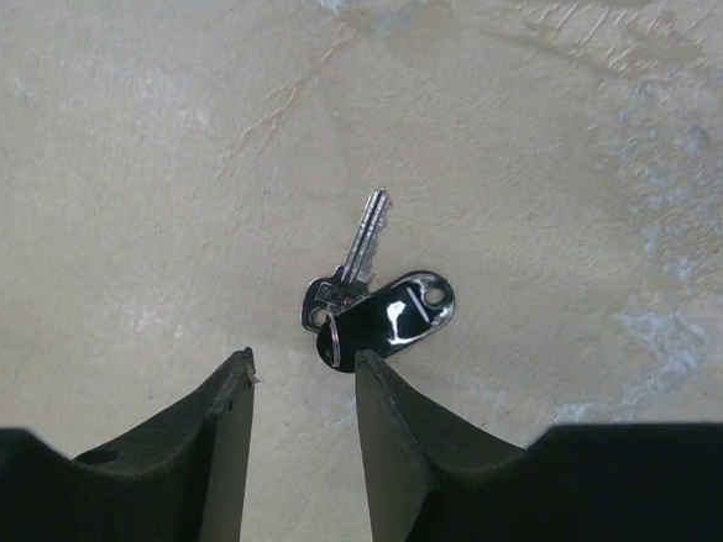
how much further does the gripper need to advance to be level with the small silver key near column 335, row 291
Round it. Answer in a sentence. For the fingertips to be even with the small silver key near column 335, row 291, the arm must advance 3 centimetres.
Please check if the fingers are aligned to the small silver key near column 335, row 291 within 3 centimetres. Yep
